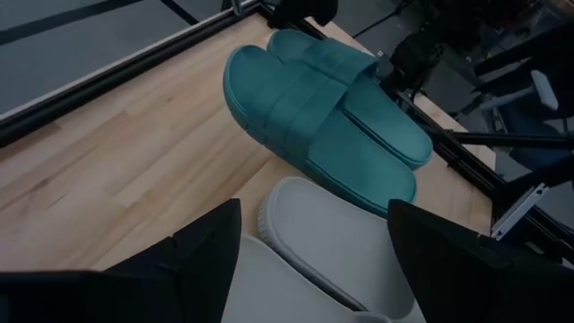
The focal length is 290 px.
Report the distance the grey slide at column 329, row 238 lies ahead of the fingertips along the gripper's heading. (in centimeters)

13.4cm

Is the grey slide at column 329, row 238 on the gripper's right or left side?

Right

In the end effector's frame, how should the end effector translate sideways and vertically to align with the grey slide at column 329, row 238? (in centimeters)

2.7cm to the right, 10.1cm down

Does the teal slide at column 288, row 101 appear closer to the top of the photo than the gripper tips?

Yes

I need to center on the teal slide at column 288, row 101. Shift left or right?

Left

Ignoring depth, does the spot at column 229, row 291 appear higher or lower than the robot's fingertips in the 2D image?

Lower

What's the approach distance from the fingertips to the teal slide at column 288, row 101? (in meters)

0.199m

